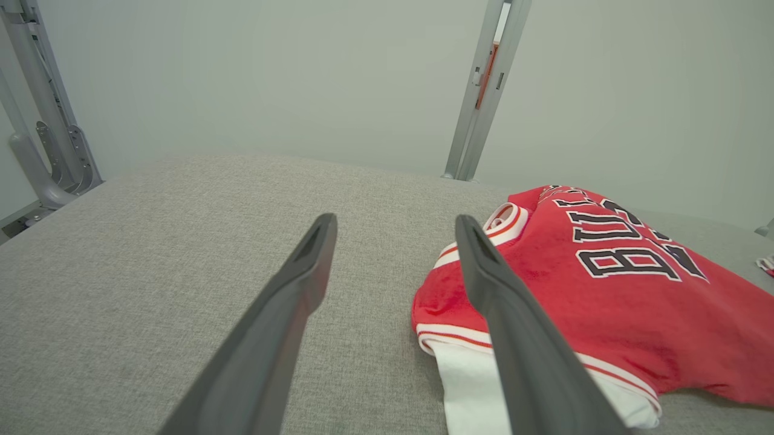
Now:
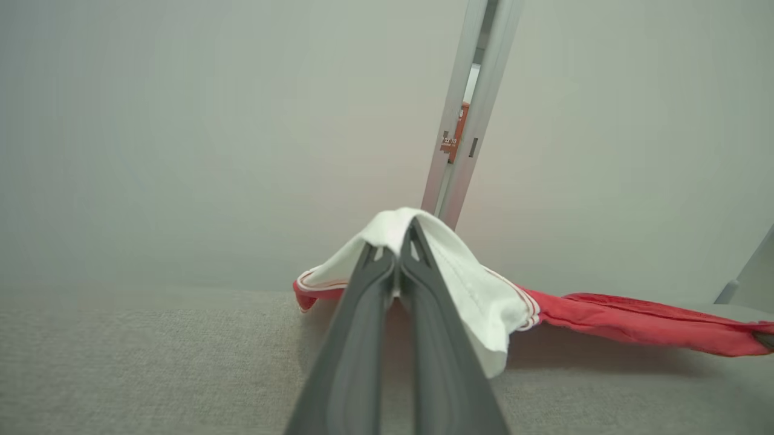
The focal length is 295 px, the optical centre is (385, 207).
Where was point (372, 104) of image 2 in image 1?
[419, 45]
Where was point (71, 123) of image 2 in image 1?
[213, 63]
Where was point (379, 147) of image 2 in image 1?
[423, 81]
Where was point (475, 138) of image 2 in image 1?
[502, 72]
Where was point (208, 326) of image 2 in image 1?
[319, 166]
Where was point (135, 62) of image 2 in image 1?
[256, 18]
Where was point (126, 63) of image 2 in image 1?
[249, 19]
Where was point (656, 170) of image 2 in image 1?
[675, 105]
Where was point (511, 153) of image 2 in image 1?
[533, 86]
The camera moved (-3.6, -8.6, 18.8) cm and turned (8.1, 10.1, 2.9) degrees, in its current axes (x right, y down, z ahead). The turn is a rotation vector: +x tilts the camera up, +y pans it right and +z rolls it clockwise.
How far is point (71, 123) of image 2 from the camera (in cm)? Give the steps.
In image 1: (213, 63)
Lens distortion: too large to triangulate
Estimated depth ~ 42.3 cm
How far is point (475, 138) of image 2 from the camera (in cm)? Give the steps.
In image 1: (502, 72)
Lens distortion: small
With the camera's turn undone = (502, 72) rotated by (-8.1, -10.1, -2.9) degrees = (436, 121)
Shift in x = 436 - 475 = -39 px
Pixels from centre = 436 - 385 = 51 px
Depth = (focal length * move right - pixels from centre * move ahead) / shift = (295 * (-3.6) - 51 * 18.8) / (-39) = (-1062 - 958.8) / (-39) = -2020.8 / (-39) = 51.8 cm
